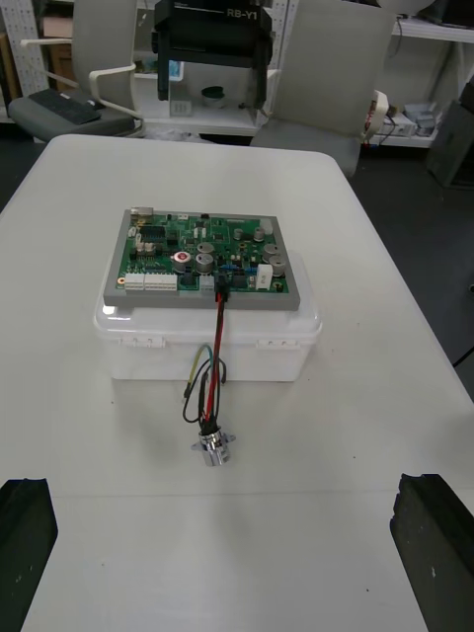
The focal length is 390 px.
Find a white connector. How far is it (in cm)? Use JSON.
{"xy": [150, 281], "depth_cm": 38.2}
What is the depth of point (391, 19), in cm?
158.1
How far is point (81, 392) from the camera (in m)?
0.454
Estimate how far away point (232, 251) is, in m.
0.443
